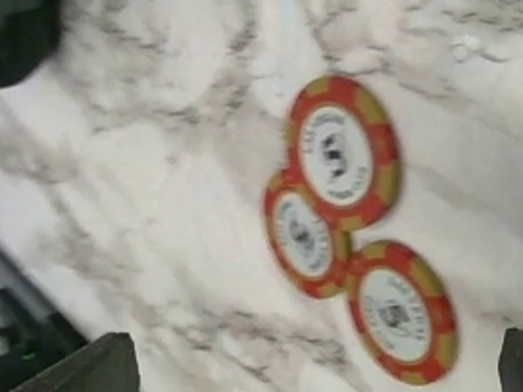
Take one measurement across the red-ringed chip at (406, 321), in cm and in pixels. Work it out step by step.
Real size ≈ 3.9 cm
Edges: (368, 244), (436, 380)
Size in the image = √((436 − 368)² + (380 − 244)²) = 152 px
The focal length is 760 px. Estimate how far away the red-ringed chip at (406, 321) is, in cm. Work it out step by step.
Depth = focal length × real size ÷ size in the image = 760 × 3.9 ÷ 152 = 19.5 cm
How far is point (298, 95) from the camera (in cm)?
20.0
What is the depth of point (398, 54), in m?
0.171
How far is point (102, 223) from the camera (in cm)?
36.2
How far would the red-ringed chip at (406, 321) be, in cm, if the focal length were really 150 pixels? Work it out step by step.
Depth = focal length × real size ÷ size in the image = 150 × 3.9 ÷ 152 = 3.8 cm
